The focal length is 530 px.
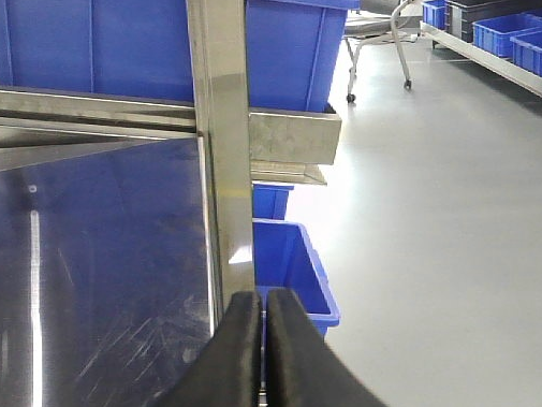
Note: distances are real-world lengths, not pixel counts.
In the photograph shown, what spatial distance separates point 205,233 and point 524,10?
3673 millimetres

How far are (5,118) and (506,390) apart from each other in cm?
122.2

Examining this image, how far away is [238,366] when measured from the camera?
8.5 cm

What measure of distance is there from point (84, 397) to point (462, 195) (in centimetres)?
202.7

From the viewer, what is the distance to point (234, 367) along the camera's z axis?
84 millimetres

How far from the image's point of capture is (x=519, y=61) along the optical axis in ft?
10.053

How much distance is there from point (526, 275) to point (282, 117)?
1282 mm

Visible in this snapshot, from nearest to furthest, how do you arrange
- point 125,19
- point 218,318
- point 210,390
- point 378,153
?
point 210,390 → point 218,318 → point 125,19 → point 378,153

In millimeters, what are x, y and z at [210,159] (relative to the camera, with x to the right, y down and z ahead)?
(-74, -54, 656)

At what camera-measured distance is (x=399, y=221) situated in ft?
6.425

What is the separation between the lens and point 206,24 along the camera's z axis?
0.594 meters

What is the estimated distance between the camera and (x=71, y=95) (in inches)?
26.38

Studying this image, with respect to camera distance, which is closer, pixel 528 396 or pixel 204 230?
pixel 204 230

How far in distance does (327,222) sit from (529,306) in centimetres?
70.2

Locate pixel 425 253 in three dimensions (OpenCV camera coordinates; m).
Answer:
(0.513, 0.168, 1.785)

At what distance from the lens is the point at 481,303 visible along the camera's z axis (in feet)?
5.151

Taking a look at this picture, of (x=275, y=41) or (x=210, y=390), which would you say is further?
(x=275, y=41)

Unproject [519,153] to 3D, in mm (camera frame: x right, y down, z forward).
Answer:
(1134, -231, 2462)

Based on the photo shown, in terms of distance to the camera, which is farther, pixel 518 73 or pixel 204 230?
pixel 518 73

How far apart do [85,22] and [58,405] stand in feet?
1.718

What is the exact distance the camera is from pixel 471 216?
1.989 meters

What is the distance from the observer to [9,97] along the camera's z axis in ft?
2.146

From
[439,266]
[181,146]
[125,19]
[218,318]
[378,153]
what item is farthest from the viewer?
[378,153]
